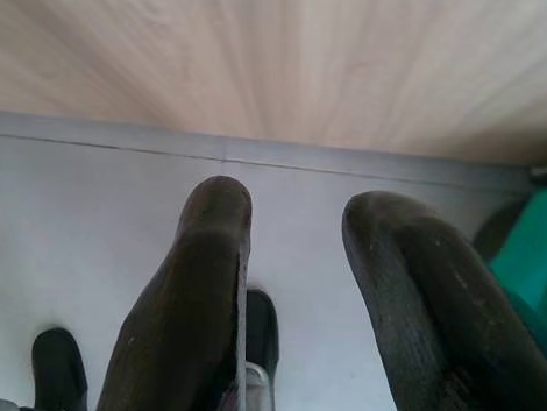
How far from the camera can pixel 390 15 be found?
0.728 ft

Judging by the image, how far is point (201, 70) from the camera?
0.336m

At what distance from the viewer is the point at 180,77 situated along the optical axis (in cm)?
36.0

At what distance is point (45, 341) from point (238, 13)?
1.900 feet

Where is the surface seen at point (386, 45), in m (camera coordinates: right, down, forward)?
(0.061, -0.087, 0.256)

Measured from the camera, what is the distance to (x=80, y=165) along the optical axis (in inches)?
26.24

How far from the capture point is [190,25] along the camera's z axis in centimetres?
25.6

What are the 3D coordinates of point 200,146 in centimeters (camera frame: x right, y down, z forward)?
(-10.3, -8.5, 65.6)

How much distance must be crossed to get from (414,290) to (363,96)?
30.6cm

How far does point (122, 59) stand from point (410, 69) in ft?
0.651

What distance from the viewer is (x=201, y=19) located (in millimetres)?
246

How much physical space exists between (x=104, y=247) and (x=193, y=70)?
1.282 feet

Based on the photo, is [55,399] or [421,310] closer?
[421,310]

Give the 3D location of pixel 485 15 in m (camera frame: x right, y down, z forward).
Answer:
(0.095, -0.085, 0.214)

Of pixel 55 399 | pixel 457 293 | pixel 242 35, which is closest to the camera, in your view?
pixel 457 293

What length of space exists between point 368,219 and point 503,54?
0.690ft

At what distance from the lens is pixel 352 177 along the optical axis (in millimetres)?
643

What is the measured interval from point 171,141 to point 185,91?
0.883ft

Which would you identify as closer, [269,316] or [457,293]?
[457,293]

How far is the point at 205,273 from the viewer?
0.215ft

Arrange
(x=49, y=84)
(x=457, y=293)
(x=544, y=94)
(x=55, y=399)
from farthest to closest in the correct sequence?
(x=55, y=399), (x=49, y=84), (x=544, y=94), (x=457, y=293)

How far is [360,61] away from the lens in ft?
0.929

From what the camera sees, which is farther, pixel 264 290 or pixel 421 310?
pixel 264 290
